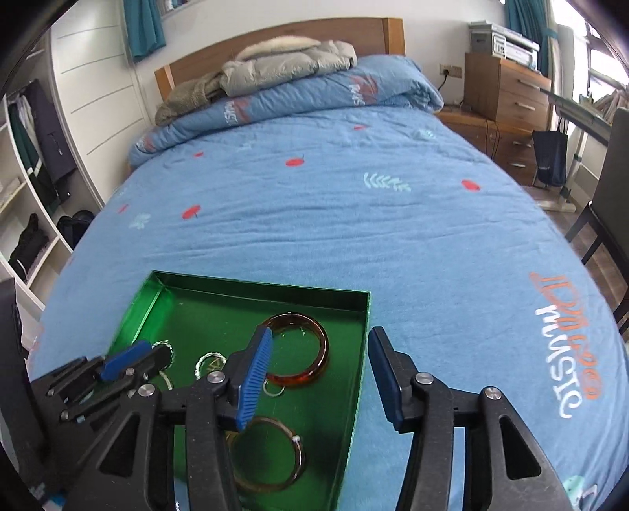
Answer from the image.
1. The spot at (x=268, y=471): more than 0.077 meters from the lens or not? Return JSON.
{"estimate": true}
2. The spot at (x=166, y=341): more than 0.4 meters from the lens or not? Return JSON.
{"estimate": false}
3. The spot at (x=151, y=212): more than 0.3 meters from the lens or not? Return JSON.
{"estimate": true}
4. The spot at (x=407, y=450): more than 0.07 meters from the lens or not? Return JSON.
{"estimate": true}
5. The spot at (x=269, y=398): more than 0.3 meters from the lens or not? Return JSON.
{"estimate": false}
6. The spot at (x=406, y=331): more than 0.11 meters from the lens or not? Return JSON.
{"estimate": true}
